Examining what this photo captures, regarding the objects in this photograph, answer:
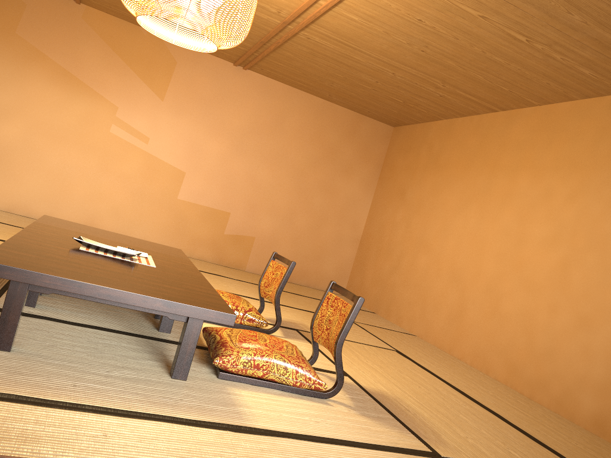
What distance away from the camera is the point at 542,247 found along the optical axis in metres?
4.46

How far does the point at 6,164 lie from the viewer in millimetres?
5925

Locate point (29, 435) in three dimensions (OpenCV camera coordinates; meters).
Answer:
(-0.80, 0.57, 1.54)

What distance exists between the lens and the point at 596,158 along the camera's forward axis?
4.20 meters

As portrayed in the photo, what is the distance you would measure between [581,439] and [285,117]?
5009 mm

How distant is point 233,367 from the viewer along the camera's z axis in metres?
2.47

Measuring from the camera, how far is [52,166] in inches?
239

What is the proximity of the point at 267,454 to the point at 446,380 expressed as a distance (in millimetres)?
2427

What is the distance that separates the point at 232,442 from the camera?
6.14 ft

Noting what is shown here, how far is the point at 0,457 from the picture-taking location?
484 mm

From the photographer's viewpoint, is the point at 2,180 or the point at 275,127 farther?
the point at 275,127

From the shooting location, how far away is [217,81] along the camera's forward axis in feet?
21.6

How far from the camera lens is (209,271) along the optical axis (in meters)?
5.98

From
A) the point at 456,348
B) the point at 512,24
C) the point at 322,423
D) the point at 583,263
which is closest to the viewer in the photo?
the point at 322,423

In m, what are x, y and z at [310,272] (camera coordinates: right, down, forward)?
(0.07, 0.45, 7.34)

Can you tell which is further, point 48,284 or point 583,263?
point 583,263

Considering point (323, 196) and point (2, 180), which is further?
point (323, 196)

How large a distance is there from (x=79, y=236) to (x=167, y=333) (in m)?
0.84

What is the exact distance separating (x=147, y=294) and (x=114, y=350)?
48 cm

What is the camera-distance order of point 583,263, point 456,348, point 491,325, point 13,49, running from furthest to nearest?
point 13,49 > point 456,348 > point 491,325 > point 583,263

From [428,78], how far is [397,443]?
148 inches

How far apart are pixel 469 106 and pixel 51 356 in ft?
15.6

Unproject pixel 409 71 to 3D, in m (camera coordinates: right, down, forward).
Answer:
(0.99, -1.60, 5.06)
